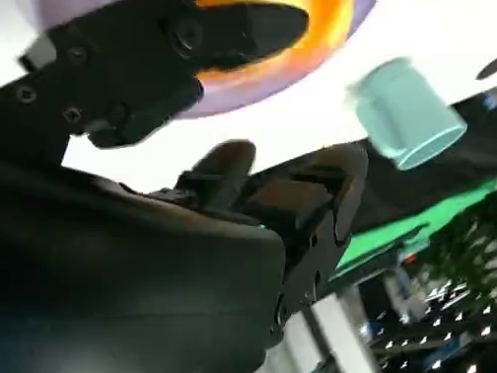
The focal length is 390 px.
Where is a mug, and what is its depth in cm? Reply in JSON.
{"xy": [407, 120], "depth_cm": 36.6}
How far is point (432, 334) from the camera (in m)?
4.37
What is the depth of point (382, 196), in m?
0.82
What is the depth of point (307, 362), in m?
1.44
